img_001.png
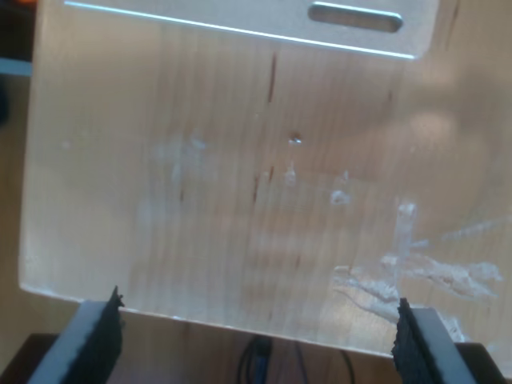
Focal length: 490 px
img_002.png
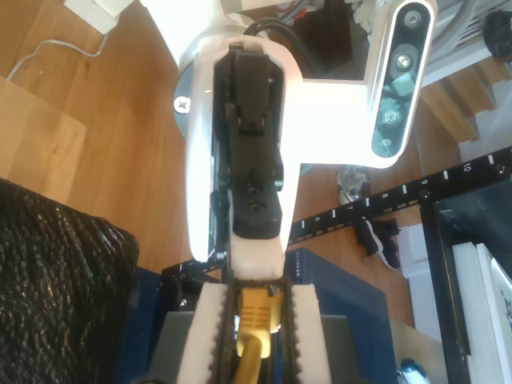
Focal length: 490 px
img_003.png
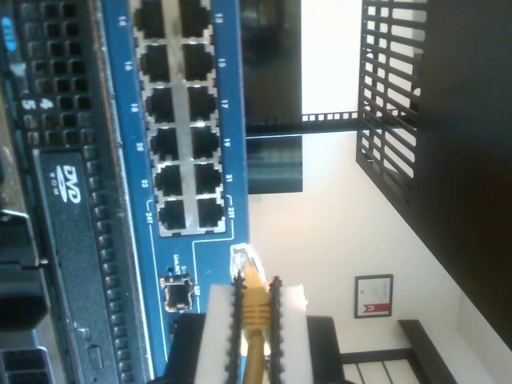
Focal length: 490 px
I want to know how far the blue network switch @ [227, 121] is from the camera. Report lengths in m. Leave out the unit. 0.176
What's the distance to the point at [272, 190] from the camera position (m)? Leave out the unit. 2.744
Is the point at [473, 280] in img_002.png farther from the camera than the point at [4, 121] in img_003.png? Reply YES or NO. YES
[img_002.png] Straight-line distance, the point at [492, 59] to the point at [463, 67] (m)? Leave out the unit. 0.332
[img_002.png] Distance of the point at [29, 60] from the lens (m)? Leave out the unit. 1.693
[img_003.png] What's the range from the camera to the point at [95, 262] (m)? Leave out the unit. 0.180
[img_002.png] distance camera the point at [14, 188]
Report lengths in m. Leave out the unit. 0.549
